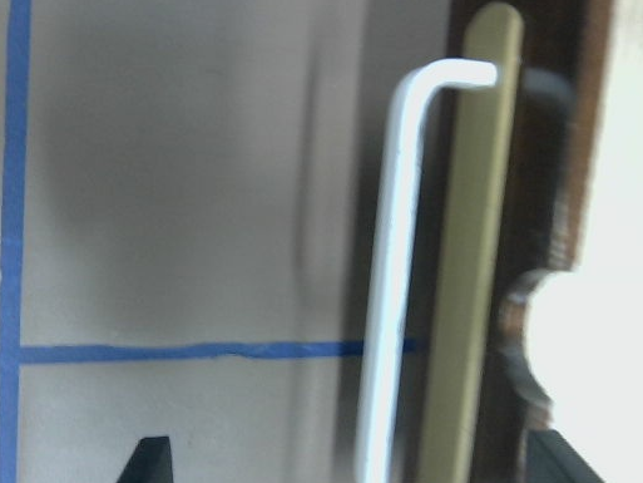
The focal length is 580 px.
Looking at the point at (575, 222) and the point at (117, 325), the camera sits closer to the point at (575, 222).
The z-distance from the camera to the white handle @ (396, 299) is 8.0 inches.
The point at (217, 387) appears at a camera distance of 13.2 inches.
